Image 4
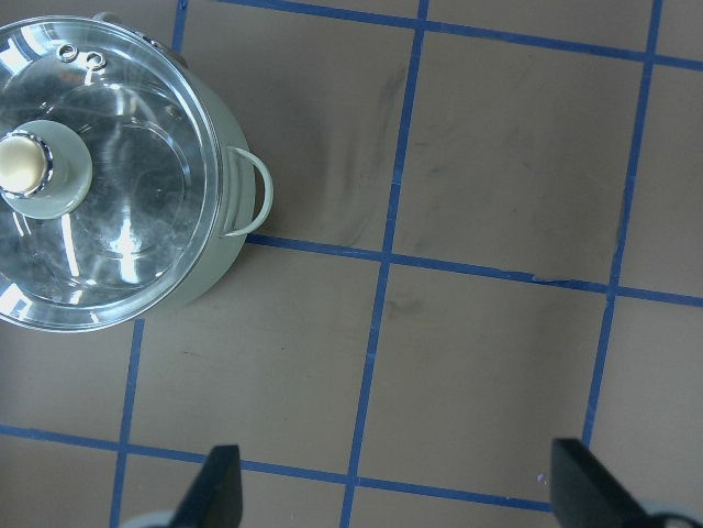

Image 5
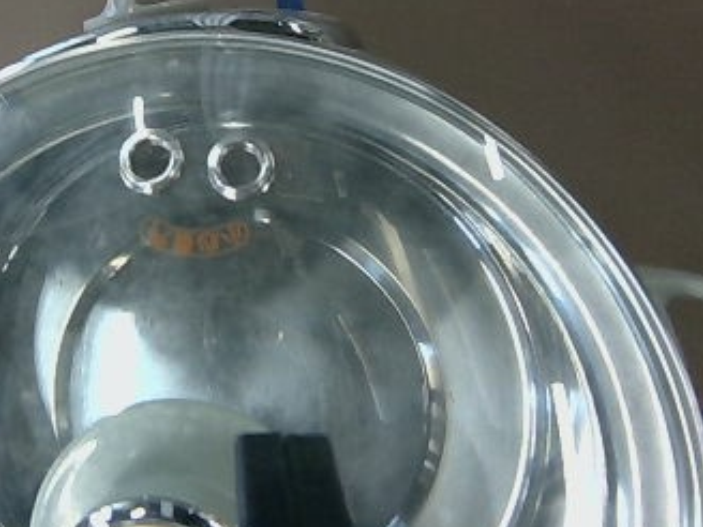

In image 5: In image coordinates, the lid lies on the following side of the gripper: left.
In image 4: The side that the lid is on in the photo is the left.
